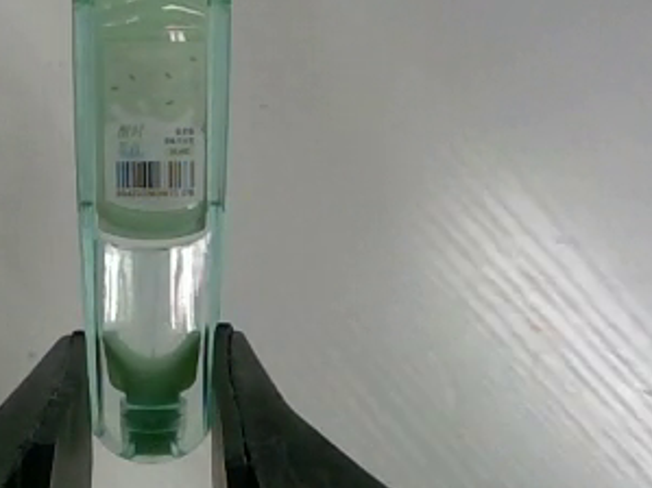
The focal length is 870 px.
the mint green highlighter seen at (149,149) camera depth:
14 cm
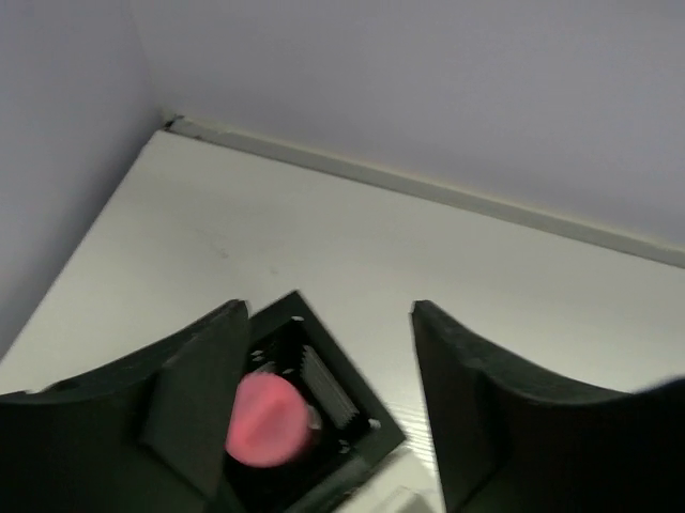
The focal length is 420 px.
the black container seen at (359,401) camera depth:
22 cm
